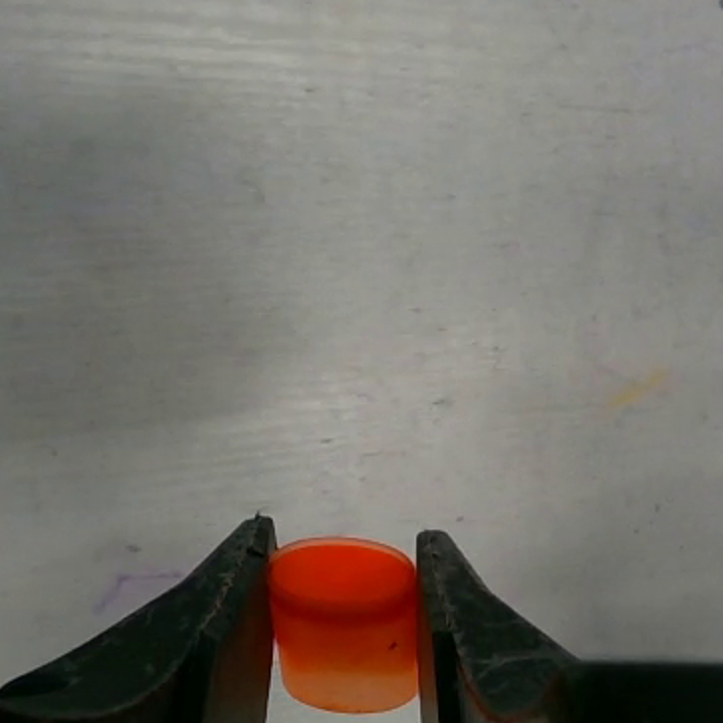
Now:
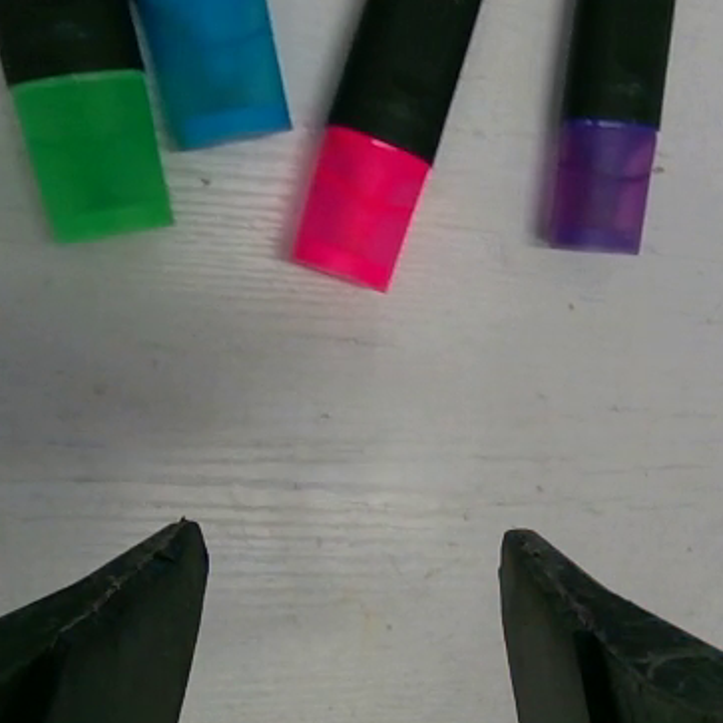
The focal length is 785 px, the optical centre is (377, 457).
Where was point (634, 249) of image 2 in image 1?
out of view
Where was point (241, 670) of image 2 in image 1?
[185, 15]
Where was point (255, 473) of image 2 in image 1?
out of view
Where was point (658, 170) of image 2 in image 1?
out of view
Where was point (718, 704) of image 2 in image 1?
on the gripper
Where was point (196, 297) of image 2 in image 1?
out of view
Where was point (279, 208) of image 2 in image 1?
out of view
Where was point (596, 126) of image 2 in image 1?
out of view
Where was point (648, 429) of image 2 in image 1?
out of view
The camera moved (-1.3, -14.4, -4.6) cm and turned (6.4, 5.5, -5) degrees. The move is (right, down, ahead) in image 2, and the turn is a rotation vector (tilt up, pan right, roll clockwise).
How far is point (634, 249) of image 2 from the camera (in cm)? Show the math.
Match in image 1: out of view, so can't triangulate
Depth by eye ≈ 20.8 cm
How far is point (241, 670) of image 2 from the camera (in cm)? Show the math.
Match in image 1: (185, 15)
Lens distortion: small
With the camera's turn undone = (185, 15) rotated by (-6.4, -5.5, 5) degrees = (151, 97)
Parallax in y = 97 - 670 = -573 px
Pixels from centre = 97 - 457 = -360 px
Depth = (focal length * move down - pixels from centre * move ahead) / parallax = (785 * (-14.4) - (-360) * (-4.6)) / (-573) = (-11304 - 1656) / (-573) = -12960 / (-573) = 22.6 cm
